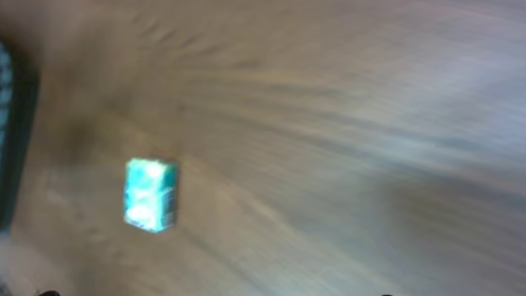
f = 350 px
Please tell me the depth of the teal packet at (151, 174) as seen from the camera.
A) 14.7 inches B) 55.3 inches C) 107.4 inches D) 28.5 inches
A
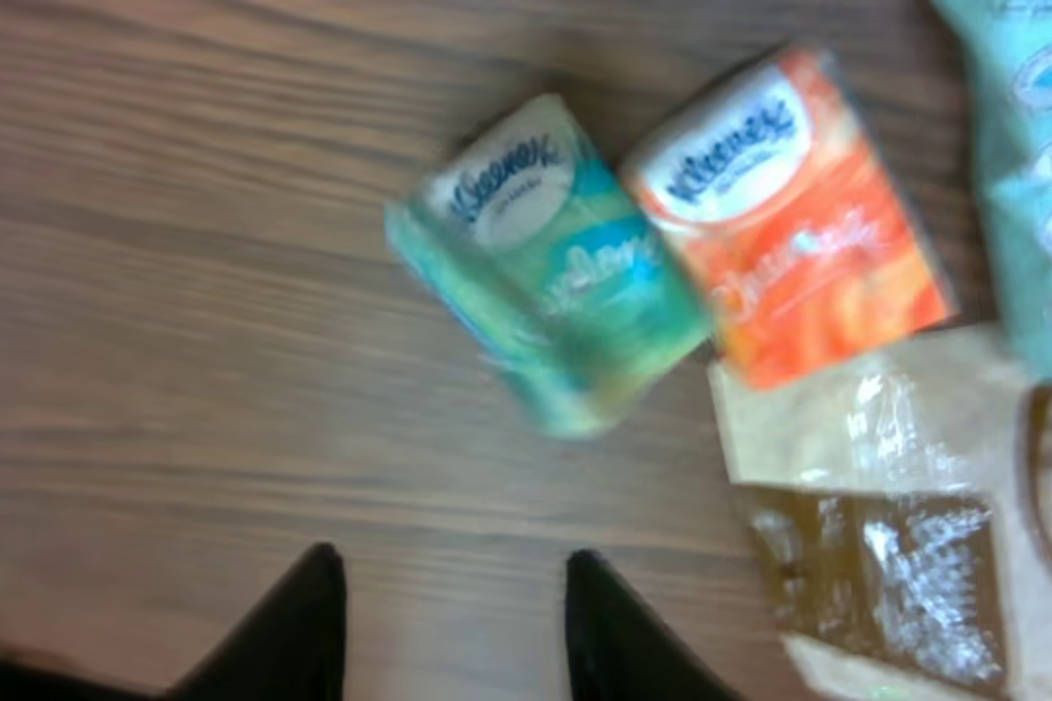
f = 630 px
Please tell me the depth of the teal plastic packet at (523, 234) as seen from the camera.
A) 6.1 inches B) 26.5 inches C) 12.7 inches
A
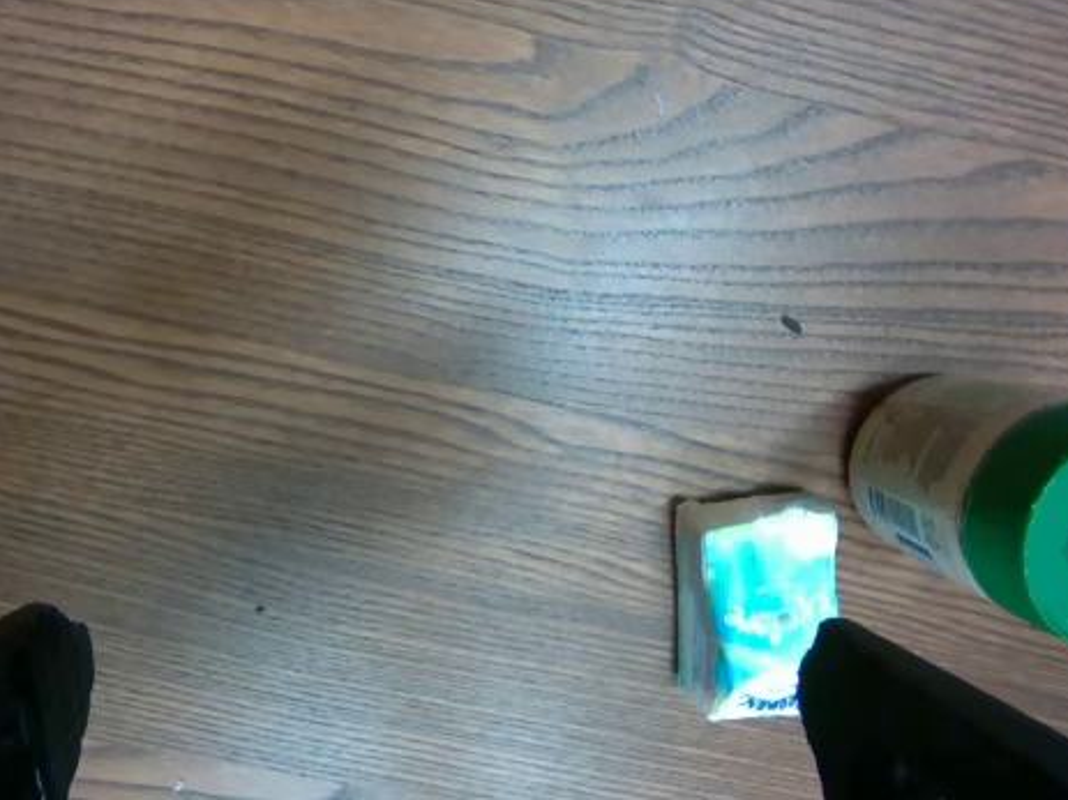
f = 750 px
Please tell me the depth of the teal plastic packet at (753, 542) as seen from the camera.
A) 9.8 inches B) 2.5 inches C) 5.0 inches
A
